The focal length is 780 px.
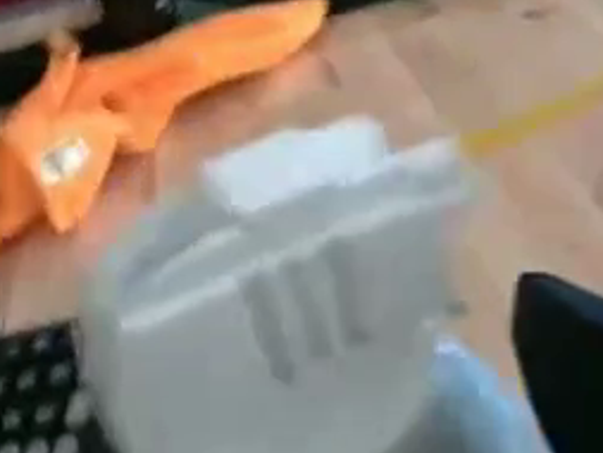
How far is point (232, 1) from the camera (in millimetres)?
611

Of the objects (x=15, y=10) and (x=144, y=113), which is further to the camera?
(x=15, y=10)

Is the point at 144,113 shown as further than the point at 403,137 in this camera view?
Yes

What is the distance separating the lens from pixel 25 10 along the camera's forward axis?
2239 mm

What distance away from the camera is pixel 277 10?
56.4 cm

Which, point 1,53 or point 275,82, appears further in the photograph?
point 1,53

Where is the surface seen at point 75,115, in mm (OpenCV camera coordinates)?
(-143, -70, 469)

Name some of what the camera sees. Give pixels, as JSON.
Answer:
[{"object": "spray bottle", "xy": [291, 342]}]

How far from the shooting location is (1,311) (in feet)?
1.337

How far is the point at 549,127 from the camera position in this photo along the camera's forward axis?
44.2 centimetres

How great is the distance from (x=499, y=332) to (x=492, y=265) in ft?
0.134

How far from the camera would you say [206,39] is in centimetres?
54.0

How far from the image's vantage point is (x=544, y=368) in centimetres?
10.4

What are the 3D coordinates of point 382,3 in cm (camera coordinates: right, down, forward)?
(6.1, -17.3, 60.2)

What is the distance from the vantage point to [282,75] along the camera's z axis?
54.6 cm

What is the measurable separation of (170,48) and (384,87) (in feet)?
0.495

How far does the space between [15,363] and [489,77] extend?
32.6 cm

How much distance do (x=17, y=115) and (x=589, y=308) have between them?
0.463 meters
